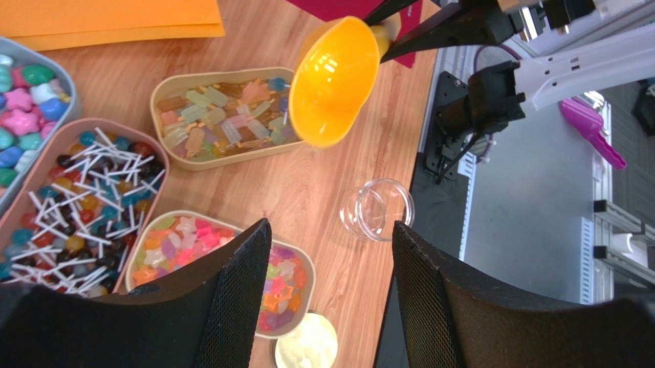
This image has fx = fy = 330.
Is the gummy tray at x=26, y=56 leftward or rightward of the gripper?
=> left
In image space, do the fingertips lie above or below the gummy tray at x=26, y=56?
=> below
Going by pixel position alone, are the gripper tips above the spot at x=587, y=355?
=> yes
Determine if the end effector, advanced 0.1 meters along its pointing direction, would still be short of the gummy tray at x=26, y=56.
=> yes
